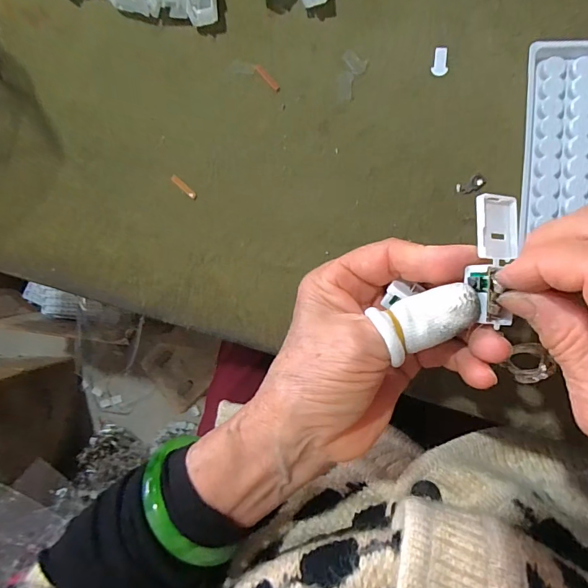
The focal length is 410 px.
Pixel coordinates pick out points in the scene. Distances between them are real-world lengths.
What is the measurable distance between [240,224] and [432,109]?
13.8 centimetres

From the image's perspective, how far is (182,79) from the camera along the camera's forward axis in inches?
10.75

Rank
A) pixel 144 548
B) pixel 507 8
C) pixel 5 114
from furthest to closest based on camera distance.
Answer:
pixel 5 114, pixel 507 8, pixel 144 548

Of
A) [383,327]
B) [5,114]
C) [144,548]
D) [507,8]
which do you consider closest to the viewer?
[383,327]

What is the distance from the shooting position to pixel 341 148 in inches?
10.05

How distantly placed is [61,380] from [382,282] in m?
1.015

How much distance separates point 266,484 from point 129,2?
12.47 inches

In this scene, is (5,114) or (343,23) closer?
(343,23)

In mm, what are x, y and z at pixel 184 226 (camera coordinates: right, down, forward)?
(-73, -45, 271)

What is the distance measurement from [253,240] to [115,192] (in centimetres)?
10.2

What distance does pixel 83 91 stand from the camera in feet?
0.925

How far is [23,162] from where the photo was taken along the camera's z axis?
0.290 metres

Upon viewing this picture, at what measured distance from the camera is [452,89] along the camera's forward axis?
24.8cm

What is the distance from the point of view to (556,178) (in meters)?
0.234

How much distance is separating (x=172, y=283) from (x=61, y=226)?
92mm

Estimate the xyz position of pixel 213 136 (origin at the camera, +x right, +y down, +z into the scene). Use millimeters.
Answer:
(-53, -103, 267)

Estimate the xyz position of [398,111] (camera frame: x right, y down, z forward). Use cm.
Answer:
(6.5, -11.3, 25.2)

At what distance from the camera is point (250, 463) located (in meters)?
0.199

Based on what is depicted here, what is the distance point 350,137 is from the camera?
0.835 feet

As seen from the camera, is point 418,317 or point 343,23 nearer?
point 418,317

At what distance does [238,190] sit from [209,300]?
0.074 metres

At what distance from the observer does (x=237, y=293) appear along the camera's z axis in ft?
0.863

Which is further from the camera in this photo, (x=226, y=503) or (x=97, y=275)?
(x=97, y=275)
